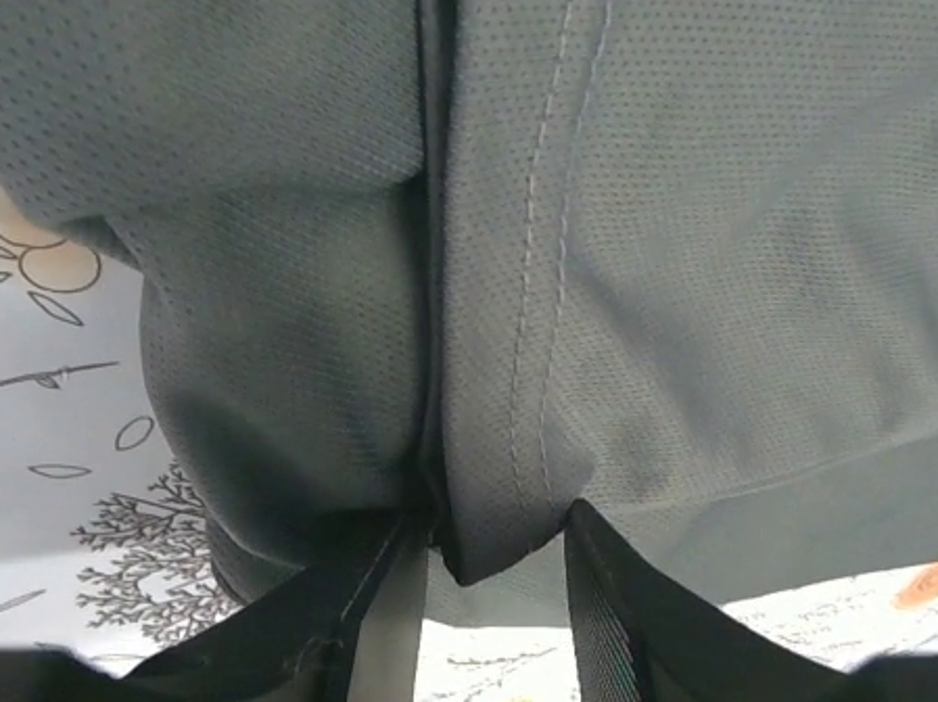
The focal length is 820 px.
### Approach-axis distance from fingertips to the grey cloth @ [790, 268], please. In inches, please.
About 1.1 inches, forward only.

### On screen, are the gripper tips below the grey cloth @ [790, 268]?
Yes.

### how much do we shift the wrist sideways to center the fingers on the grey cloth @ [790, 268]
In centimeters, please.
My estimate is 5.2 centimeters right.

